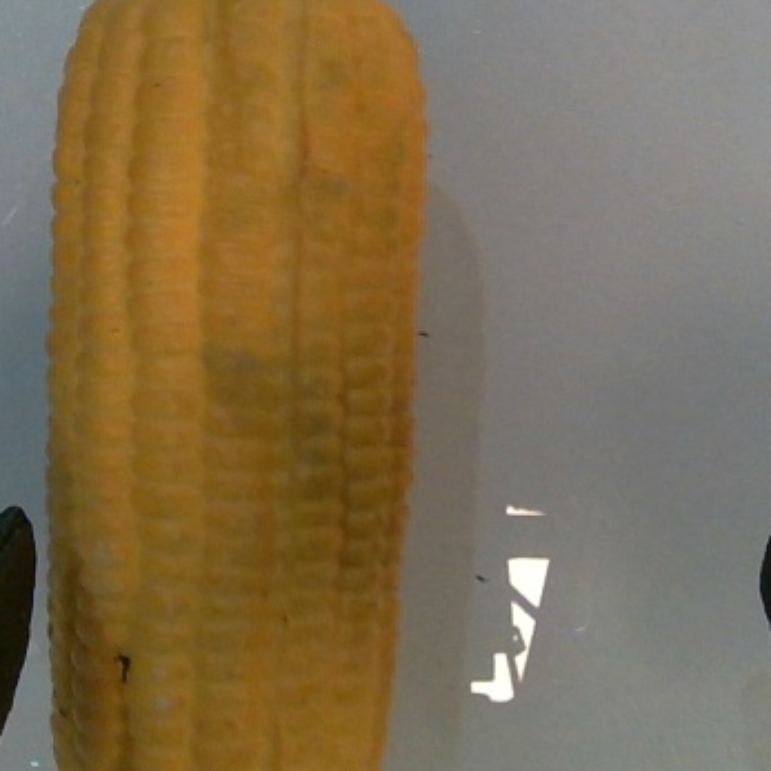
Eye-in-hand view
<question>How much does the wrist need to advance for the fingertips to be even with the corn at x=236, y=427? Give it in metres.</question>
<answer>I'd say 0.008m.</answer>
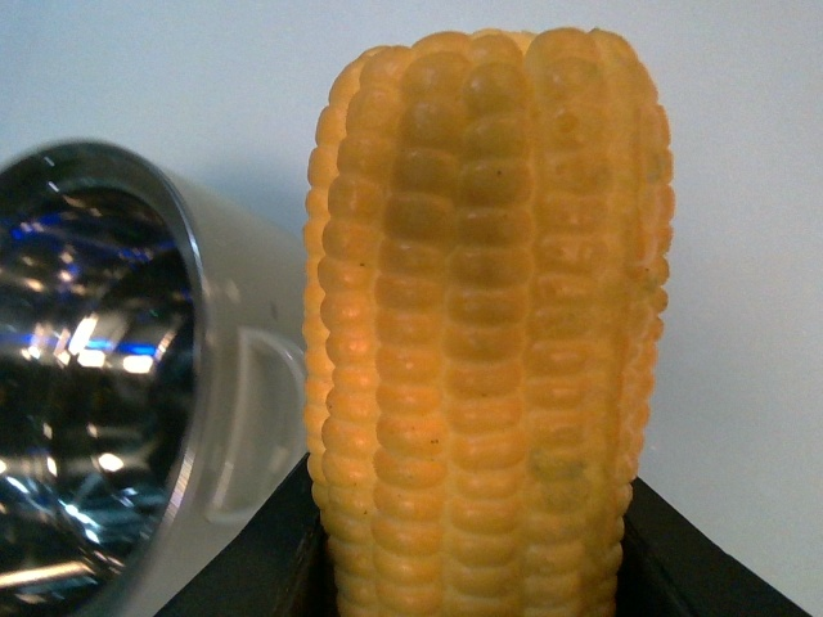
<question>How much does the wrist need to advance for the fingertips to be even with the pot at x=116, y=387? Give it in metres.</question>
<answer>I'd say 0.182m.</answer>
